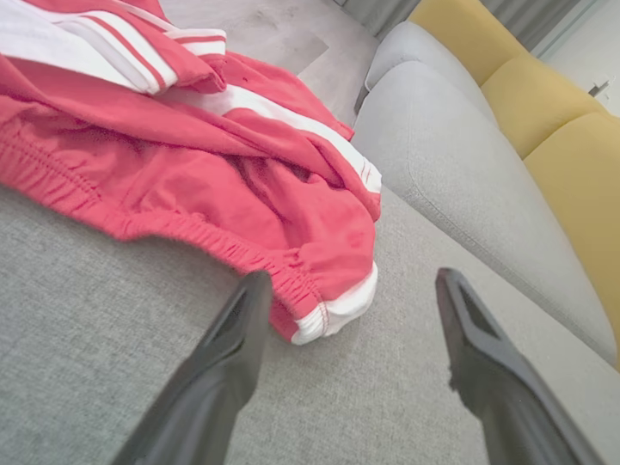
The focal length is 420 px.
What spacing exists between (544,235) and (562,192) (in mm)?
591

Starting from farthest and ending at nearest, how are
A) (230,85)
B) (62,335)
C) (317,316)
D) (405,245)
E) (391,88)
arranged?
(391,88)
(405,245)
(230,85)
(317,316)
(62,335)

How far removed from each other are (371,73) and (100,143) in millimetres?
1884

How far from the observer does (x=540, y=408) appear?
0.209 ft

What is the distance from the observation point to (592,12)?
106.73 inches

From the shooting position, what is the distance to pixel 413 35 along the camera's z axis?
2.09 m

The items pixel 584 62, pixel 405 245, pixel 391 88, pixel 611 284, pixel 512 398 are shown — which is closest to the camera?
pixel 512 398

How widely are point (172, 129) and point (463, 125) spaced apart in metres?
0.92

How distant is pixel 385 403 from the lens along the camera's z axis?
20.7 cm

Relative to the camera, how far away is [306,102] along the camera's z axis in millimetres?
326

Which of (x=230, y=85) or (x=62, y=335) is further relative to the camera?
(x=230, y=85)

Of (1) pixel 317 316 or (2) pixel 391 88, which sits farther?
(2) pixel 391 88

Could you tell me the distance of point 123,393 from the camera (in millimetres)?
147

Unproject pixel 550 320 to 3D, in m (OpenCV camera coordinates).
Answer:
(0.270, 0.098, 0.443)

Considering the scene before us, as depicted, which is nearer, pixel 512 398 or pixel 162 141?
pixel 512 398

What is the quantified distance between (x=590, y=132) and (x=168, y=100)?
1.54 m

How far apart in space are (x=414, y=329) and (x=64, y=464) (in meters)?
0.19

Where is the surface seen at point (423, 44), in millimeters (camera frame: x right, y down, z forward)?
(537, -890, 1972)

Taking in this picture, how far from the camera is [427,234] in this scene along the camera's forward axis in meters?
0.39

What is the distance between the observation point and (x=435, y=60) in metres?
1.77

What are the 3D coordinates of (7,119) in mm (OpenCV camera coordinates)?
(-109, -41, 161)

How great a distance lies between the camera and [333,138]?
294 mm

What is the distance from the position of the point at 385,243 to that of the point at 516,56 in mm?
2689
